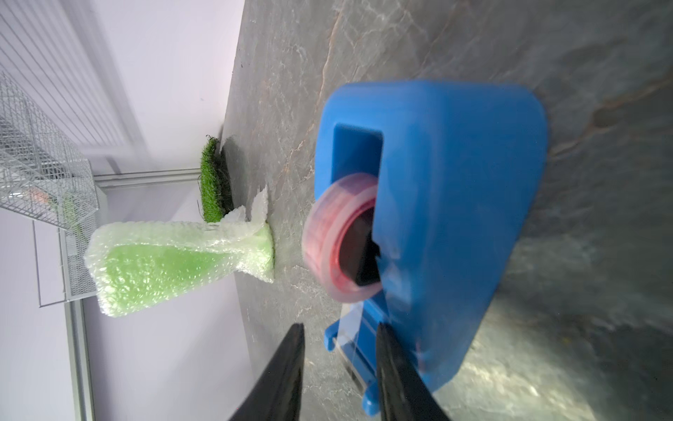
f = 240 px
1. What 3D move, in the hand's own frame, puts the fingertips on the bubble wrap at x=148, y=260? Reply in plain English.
Go 19.6 cm to the left, 6.8 cm down and 12.8 cm forward.
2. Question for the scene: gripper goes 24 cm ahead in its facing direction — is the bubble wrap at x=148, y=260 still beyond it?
no
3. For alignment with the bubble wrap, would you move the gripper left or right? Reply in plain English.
For the bubble wrap, it's left.
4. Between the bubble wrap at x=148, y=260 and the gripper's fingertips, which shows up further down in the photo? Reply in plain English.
The gripper's fingertips are further down in the photo.
